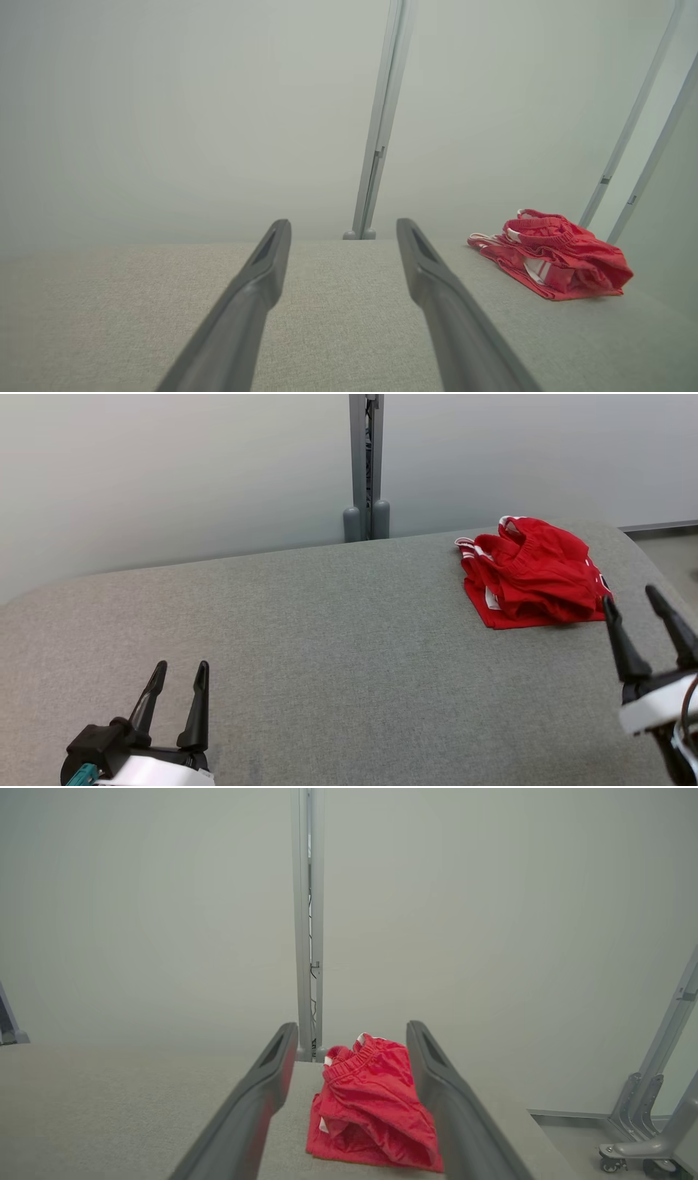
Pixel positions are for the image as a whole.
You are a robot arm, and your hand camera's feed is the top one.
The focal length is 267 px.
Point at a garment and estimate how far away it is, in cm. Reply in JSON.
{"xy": [550, 257], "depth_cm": 40.6}
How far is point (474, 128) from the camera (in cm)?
82.2
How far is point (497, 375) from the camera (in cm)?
5.1
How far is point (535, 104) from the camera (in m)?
0.846
